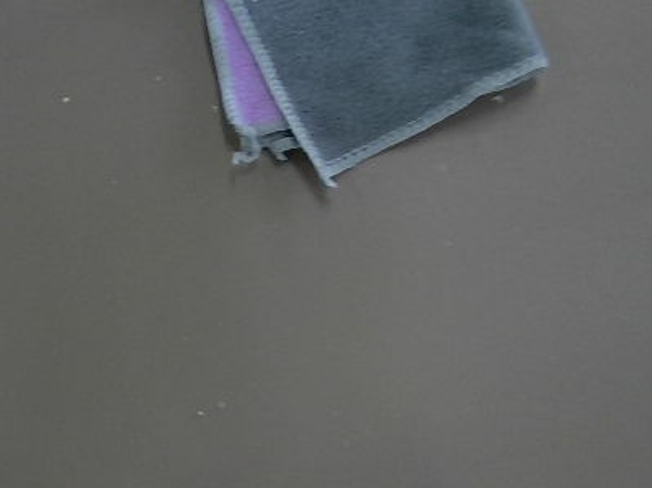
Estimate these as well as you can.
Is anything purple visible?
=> Yes, a purple patch near the top.
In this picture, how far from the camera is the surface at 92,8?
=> 336 mm
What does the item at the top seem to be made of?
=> Soft, fuzzy fabric
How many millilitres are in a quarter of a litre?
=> There are 250 millilitres in a quarter of a litre.
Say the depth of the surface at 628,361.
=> 311 mm
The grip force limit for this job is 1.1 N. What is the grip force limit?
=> The grip force limit is 1.1 N.
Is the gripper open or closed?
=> The gripper isn't visible in this photo, so I can't tell.
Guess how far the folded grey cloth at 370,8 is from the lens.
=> 323 mm
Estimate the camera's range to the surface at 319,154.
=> 316 mm
